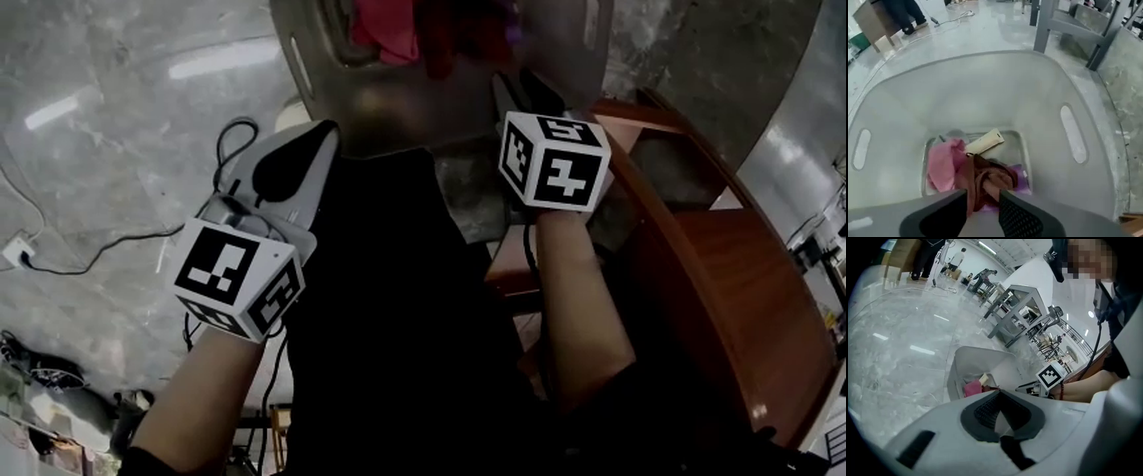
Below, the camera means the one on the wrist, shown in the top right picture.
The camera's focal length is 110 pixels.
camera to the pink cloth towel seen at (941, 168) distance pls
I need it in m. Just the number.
0.234

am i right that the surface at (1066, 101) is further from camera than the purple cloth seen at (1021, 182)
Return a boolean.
false

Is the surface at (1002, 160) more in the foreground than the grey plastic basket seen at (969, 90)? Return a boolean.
false

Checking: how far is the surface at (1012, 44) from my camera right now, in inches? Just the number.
26.8

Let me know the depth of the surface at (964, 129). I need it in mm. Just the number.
350

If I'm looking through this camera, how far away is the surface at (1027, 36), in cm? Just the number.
76.9

